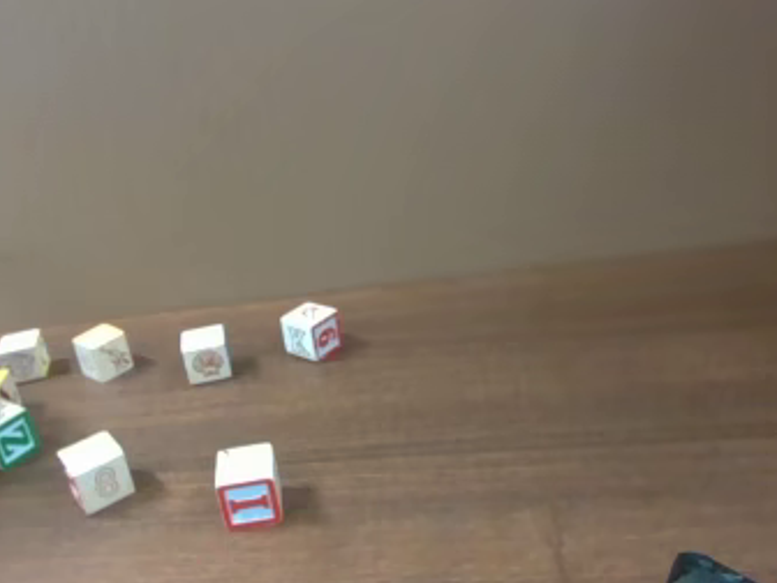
To grasp the white cube at (x=93, y=461), what opening width is needed? My estimate is 0.030 m.
Judging from the image, how far is the green-marked cube at (x=1, y=433) from the white cube at (x=93, y=461)? 0.092 m
How far away from the viewer does the green-marked cube at (x=1, y=433) sit? It's roughly 0.465 m from the lens.
What distance separates the white cube at (x=93, y=461) from the camera? Depth: 0.410 m.
